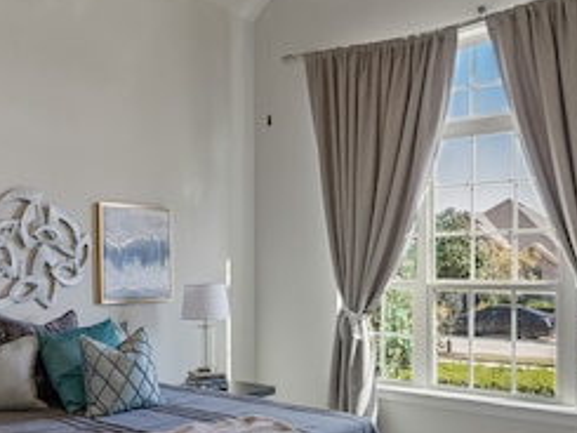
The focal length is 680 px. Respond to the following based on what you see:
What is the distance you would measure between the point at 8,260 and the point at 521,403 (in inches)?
119

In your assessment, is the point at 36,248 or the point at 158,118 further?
the point at 158,118

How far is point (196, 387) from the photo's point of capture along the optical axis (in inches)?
154

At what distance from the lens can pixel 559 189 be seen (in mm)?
3871

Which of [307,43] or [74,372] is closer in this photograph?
[74,372]

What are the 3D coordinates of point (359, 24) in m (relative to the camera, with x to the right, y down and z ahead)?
(0.42, -1.24, 4.75)

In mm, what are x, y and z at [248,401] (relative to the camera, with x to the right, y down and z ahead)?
(-206, 909, 3268)

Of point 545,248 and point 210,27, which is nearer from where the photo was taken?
point 545,248

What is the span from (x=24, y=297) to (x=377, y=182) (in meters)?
2.30

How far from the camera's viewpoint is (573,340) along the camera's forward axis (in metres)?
4.06

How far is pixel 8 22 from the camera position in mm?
3552

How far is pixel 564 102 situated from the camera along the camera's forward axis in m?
3.88

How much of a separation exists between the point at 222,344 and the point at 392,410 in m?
1.23

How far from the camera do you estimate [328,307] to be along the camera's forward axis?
15.7 feet

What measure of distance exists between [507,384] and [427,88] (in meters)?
1.84

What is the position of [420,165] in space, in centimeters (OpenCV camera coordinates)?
(77, -29, 438)

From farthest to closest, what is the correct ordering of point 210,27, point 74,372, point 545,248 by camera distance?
point 210,27, point 545,248, point 74,372

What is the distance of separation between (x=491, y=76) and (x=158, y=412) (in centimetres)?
282

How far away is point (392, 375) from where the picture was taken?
4627mm

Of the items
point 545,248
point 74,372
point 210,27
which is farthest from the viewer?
point 210,27

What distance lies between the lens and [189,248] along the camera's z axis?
4623mm

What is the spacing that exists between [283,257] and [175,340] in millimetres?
1042

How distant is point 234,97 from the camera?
16.6ft
